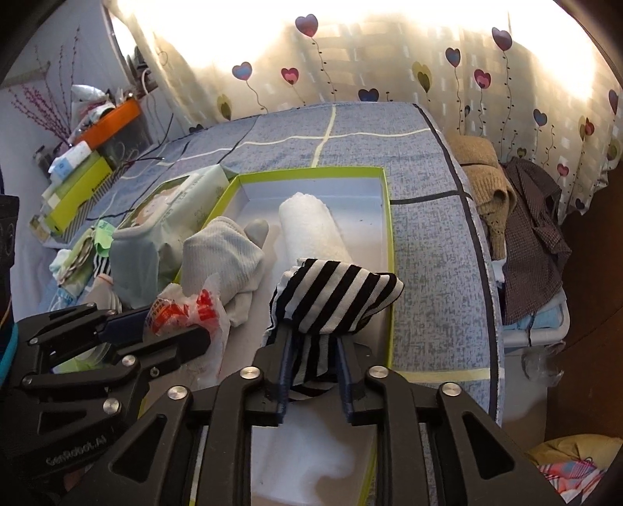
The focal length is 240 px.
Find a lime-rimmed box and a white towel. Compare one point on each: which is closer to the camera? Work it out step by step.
Lime-rimmed box: at (312, 452), depth ≈ 10.8 cm
White towel: at (310, 229), depth ≈ 17.3 cm
Comparison: 10.8 < 17.3
Closer: lime-rimmed box
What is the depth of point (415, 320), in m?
0.145
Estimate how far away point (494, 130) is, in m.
0.413
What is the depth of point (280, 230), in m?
0.218
